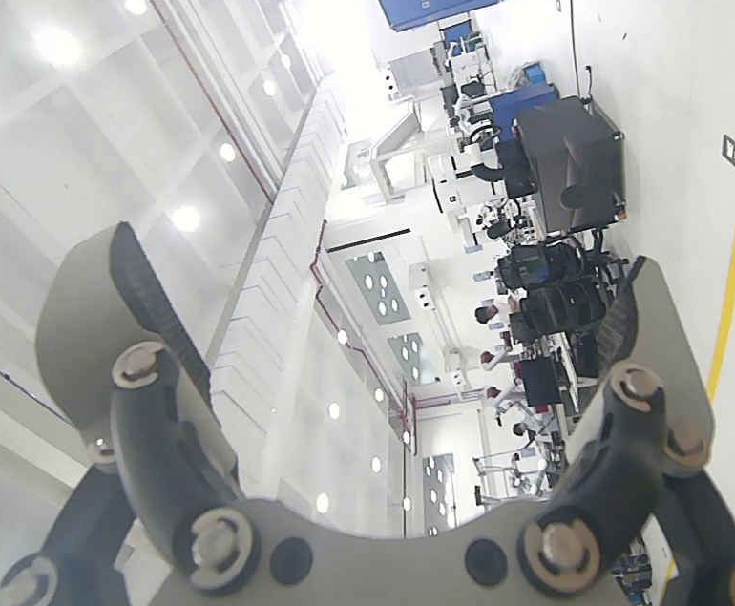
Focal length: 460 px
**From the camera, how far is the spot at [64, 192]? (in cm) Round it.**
approx. 406 cm

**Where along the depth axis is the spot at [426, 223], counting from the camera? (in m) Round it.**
approx. 6.35 m

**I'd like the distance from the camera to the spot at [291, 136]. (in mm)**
approx. 7058 mm

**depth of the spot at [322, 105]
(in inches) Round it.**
approx. 280 in

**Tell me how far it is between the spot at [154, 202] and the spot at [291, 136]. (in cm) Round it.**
approx. 283 cm

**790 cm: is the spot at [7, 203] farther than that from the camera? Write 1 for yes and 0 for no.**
0

